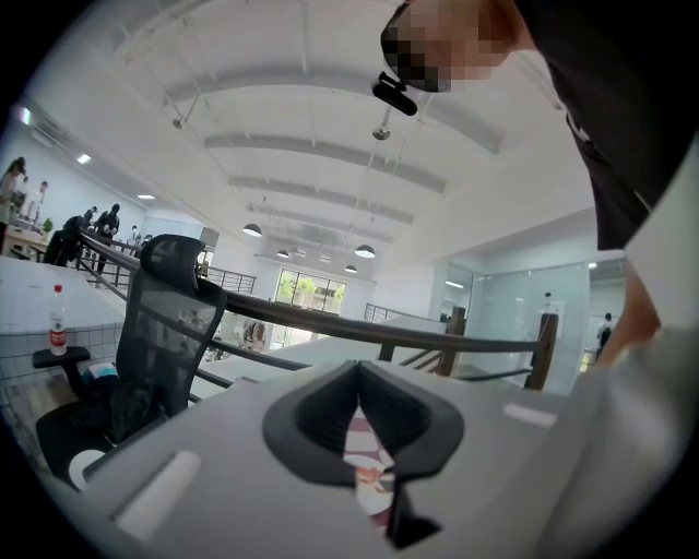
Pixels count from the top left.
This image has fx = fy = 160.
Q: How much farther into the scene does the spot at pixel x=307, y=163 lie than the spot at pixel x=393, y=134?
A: 0.93 m
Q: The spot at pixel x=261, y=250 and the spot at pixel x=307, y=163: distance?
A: 3.85 m
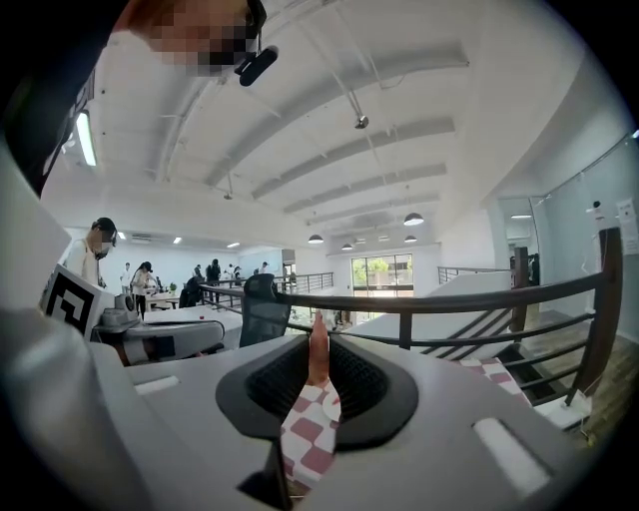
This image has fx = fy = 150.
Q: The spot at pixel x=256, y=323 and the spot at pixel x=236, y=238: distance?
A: 3.81 m
